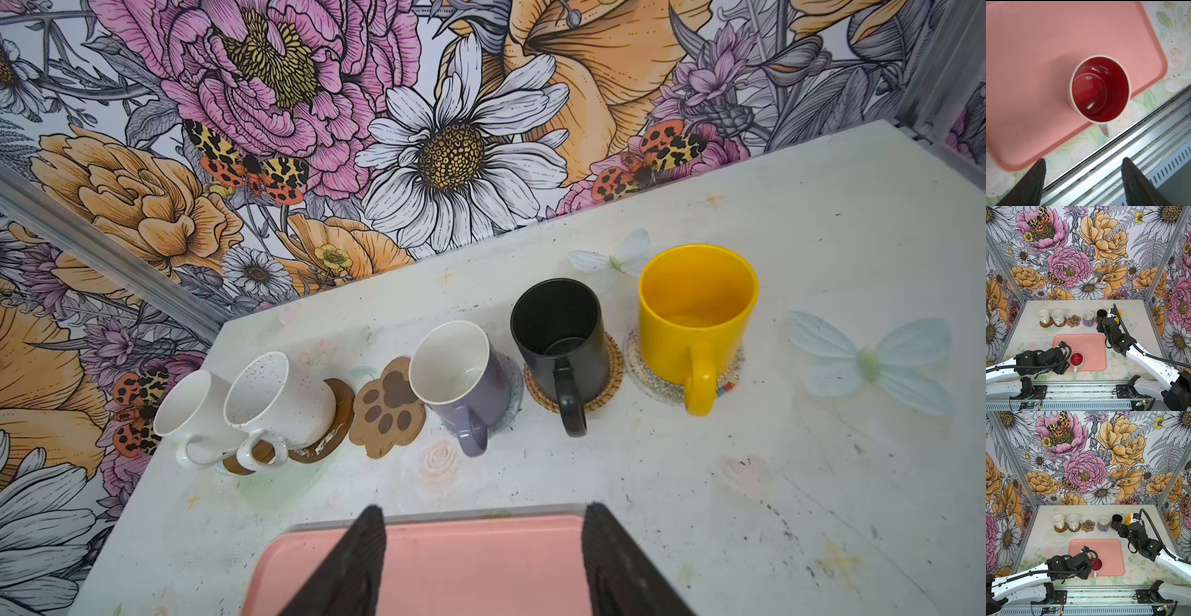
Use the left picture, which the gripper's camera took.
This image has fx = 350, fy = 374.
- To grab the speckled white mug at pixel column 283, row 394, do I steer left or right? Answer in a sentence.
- For alignment with the speckled white mug at pixel column 283, row 394, the direction of travel is left.
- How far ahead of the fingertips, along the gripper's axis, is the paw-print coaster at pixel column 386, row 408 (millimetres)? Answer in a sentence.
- Looking down the gripper's axis, the fingertips are behind the paw-print coaster at pixel column 386, row 408 by 290 mm.
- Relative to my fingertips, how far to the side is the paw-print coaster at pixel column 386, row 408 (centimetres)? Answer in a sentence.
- The arm's lateral step to align the jaws with the paw-print coaster at pixel column 386, row 408 is 12 cm left.
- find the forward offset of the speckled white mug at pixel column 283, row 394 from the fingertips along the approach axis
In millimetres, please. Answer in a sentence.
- Along the tool axis, the speckled white mug at pixel column 283, row 394 sits beyond the tool tip by 250 mm.
